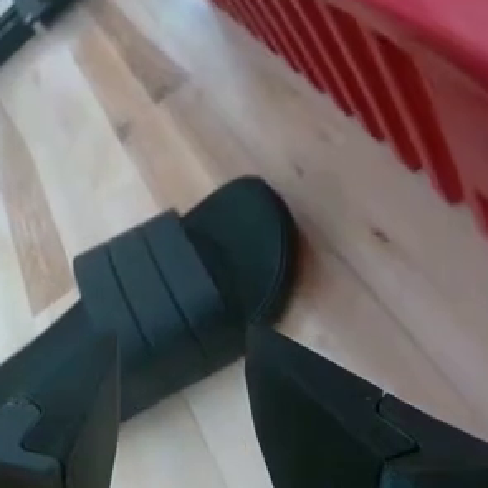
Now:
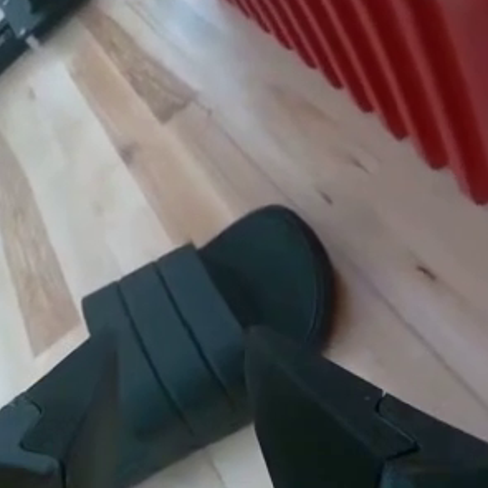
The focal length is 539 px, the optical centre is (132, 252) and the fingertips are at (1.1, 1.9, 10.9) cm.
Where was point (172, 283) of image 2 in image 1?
[156, 247]
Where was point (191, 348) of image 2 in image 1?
[169, 304]
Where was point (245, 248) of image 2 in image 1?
[222, 215]
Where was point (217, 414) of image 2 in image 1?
[191, 360]
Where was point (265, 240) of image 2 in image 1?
[240, 208]
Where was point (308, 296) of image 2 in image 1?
[274, 256]
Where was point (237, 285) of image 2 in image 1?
[213, 248]
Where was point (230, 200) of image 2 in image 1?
[212, 171]
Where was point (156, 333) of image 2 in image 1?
[138, 288]
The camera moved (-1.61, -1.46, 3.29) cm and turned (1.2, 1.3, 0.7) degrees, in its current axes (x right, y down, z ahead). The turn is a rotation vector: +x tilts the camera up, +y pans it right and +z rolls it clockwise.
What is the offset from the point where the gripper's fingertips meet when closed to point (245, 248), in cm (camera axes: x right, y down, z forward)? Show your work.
Match in image 1: (222, 215)
Lens distortion: small
Without the rotation = (222, 215) rotated by (-1.2, -1.3, -0.7) degrees = (209, 225)
Disparity in x = 209 − 245 = -36 px
Pixels from centre = 209 − 132 = 77 px
Depth = (focal length × move right − pixels from centre × move ahead) ÷ disparity = (539 × (-1.61) − 77 × 3.29) ÷ (-36) = (-867.79 − 253.33) ÷ (-36) = -1121.12 ÷ (-36) = 31.1 cm
Right of the camera = (x − centre x) × depth ÷ focal length = (245 − 132) × 31.1 ÷ 539 = 6.5 cm
Down from the camera = (y − centre y) × depth ÷ focal length = (248 − 252) × 31.1 ÷ 539 = -0.2 cm
Offset = (right, down, depth) − fingertips = (6.5, -0.2, 31.1) − (1.1, 1.9, 10.9) = (5.4, -2.1, 20.2) cm
Between the fingers? no
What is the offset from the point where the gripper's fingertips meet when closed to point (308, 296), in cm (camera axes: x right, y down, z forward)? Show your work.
Match in image 1: (274, 256)
Lens distortion: small
Without the rotation = (274, 256) rotated by (-1.2, -1.3, -0.7) degrees = (261, 266)
Disparity in x = 261 − 308 = -47 px
Pixels from centre = 261 − 132 = 129 px
Depth = (focal length × move right − pixels from centre × move ahead) ÷ disparity = (539 × (-1.61) − 129 × 3.29) ÷ (-47) = (-867.79 − 424.41) ÷ (-47) = -1292.2 ÷ (-47) = 27.5 cm
Right of the camera = (x − centre x) × depth ÷ focal length = (308 − 132) × 27.5 ÷ 539 = 9.0 cm
Down from the camera = (y − centre y) × depth ÷ focal length = (296 − 252) × 27.5 ÷ 539 = 2.2 cm
Offset = (right, down, depth) − fingertips = (9.0, 2.2, 27.5) − (1.1, 1.9, 10.9) = (7.9, 0.3, 16.6) cm
Between the fingers? no
